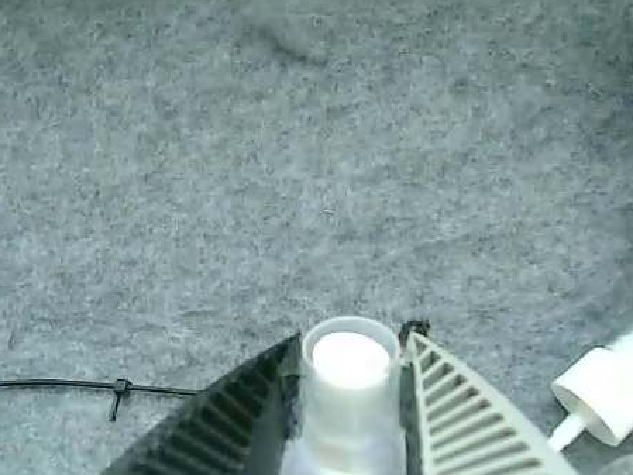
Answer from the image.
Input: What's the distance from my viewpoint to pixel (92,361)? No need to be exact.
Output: approximately 0.22 m
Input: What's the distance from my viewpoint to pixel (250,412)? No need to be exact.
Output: approximately 0.11 m
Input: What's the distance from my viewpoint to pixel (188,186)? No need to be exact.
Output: approximately 0.23 m
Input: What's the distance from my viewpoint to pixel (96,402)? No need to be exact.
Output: approximately 0.21 m
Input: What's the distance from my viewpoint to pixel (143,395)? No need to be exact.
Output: approximately 0.21 m
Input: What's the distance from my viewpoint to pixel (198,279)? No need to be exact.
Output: approximately 0.22 m
